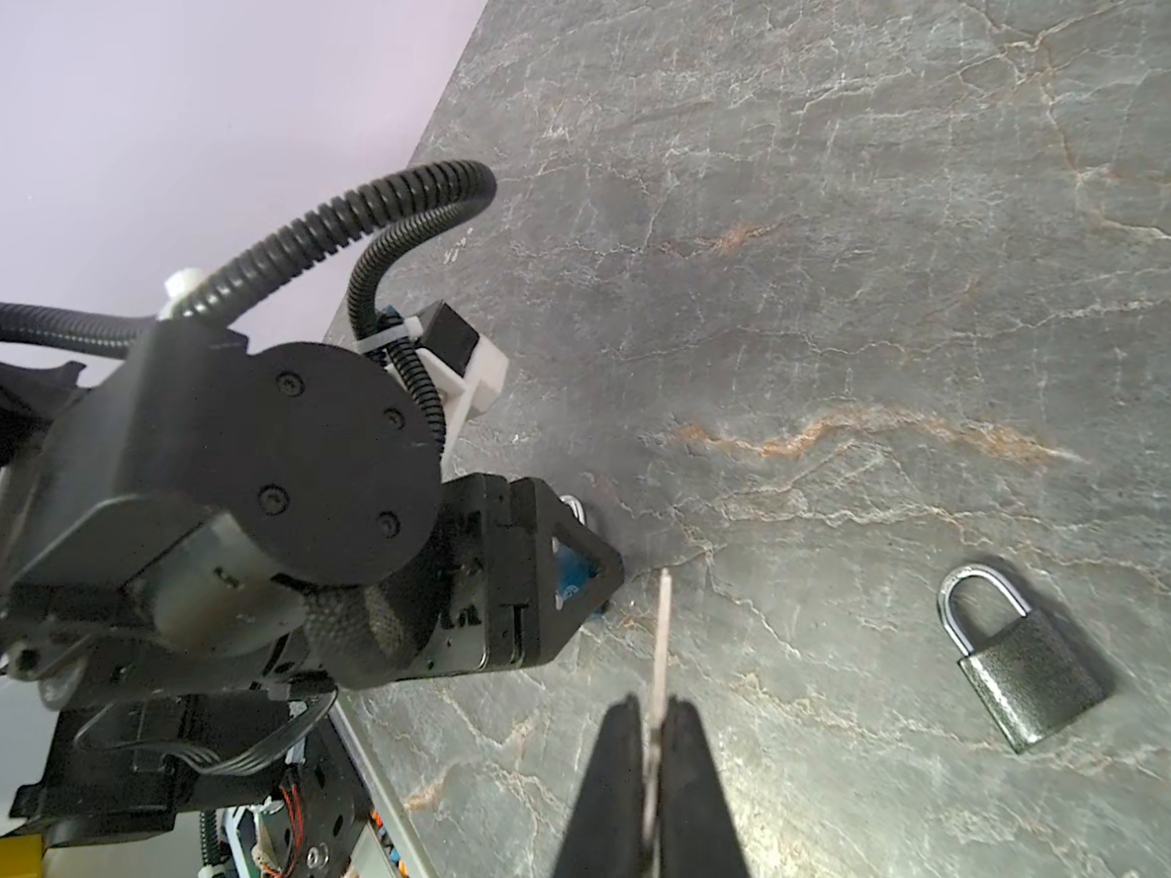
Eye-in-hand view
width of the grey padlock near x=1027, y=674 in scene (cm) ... 3
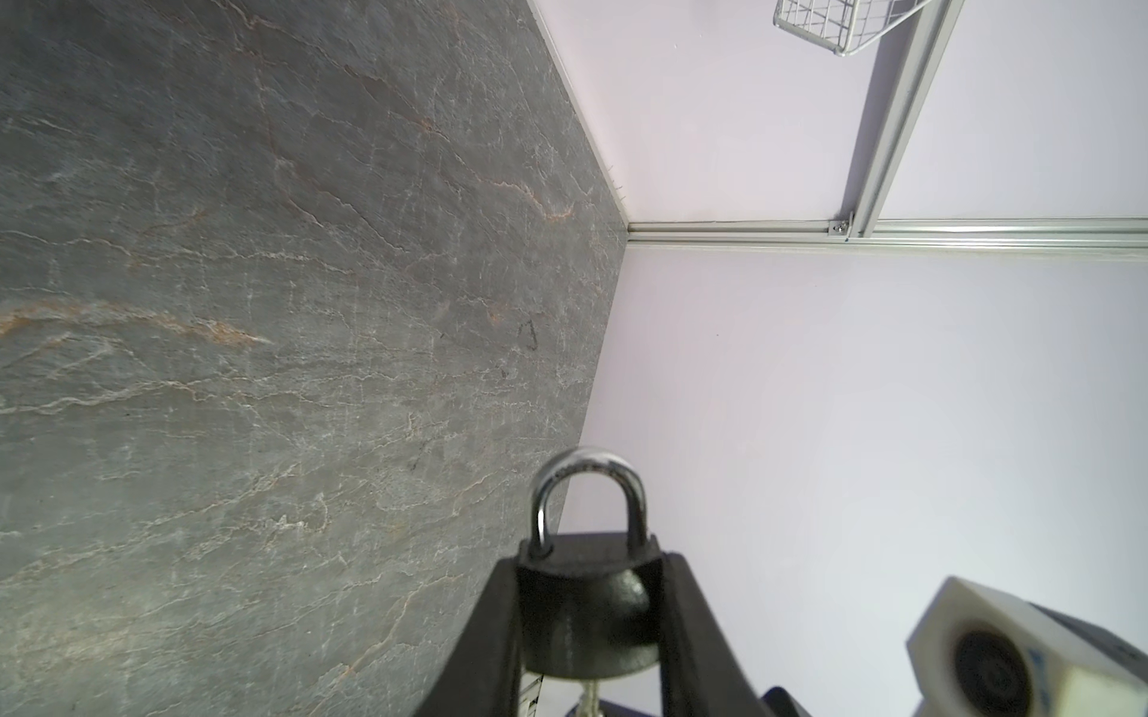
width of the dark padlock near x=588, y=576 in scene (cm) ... 3
